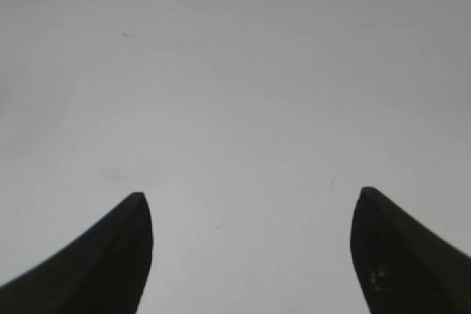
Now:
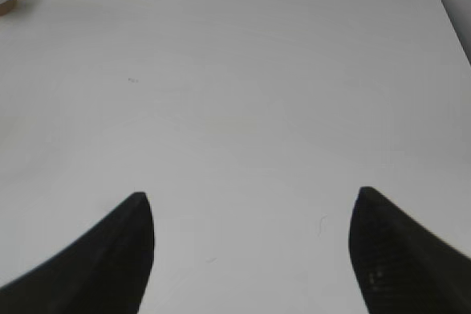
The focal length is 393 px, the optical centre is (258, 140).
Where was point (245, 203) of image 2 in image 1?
[253, 160]
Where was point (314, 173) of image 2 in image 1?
[326, 124]
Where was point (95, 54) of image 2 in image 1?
[81, 1]
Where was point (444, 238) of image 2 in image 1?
[465, 187]
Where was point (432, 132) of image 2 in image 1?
[455, 71]
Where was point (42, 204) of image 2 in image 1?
[42, 170]
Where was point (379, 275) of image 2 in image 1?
on the gripper
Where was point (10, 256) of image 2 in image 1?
[14, 226]
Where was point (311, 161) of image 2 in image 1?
[322, 111]
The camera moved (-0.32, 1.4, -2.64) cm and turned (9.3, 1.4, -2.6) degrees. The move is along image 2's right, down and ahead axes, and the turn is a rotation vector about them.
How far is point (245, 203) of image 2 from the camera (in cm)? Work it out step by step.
In image 1: (253, 160)
Lens distortion: small
With the camera's turn undone = (253, 160) rotated by (-9.3, -1.4, 2.6) degrees = (241, 225)
Disparity in y = 225 - 203 = 22 px
Pixels from centre = 225 - 140 = 85 px
Depth = (focal length * move down - pixels from centre * move ahead) / disparity = (393 * 1.4 - 85 * (-2.64)) / 22 = (550.2 - (-224.4)) / 22 = 774.6 / 22 = 35.2 cm
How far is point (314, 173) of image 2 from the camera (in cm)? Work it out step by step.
In image 1: (326, 124)
Lens distortion: small
With the camera's turn undone = (326, 124) rotated by (-9.3, -1.4, 2.6) degrees = (316, 191)
Disparity in y = 191 - 173 = 18 px
Pixels from centre = 191 - 140 = 51 px
Depth = (focal length * move down - pixels from centre * move ahead) / disparity = (393 * 1.4 - 51 * (-2.64)) / 18 = (550.2 - (-134.64)) / 18 = 684.84 / 18 = 38.0 cm
